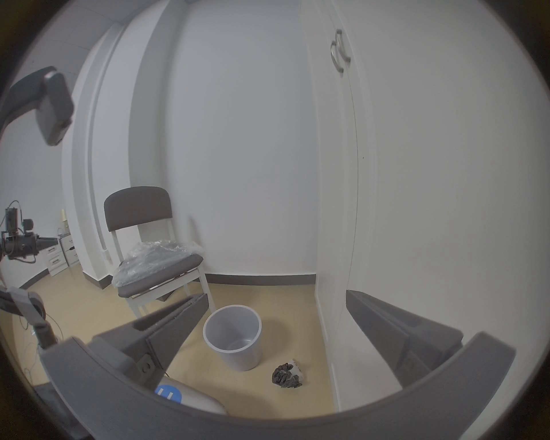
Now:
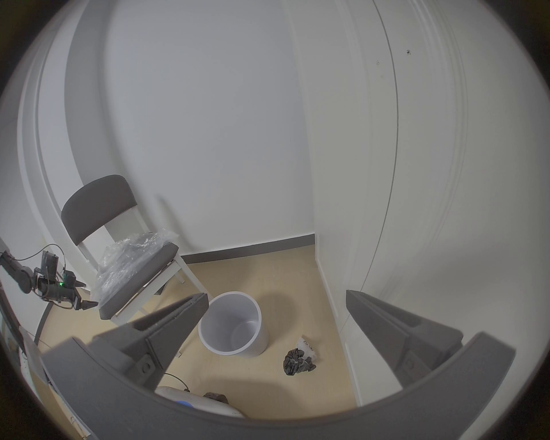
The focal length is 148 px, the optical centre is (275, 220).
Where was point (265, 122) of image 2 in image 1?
[288, 176]
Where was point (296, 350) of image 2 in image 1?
[287, 364]
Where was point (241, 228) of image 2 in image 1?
[254, 258]
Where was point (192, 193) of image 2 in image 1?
[220, 221]
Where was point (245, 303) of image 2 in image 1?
[249, 315]
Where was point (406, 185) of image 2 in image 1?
[359, 224]
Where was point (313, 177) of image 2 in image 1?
[318, 223]
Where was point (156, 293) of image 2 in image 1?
[161, 298]
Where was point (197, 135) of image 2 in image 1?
[234, 176]
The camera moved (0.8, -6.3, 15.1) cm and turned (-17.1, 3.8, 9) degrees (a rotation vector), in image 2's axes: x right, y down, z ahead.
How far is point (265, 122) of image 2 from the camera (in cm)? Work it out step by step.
Match in image 1: (288, 176)
Lens distortion: too large to triangulate
Depth by eye ~ 59.4 cm
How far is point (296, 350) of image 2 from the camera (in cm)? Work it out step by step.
Match in image 1: (287, 364)
Lens distortion: too large to triangulate
Depth by eye ~ 38.9 cm
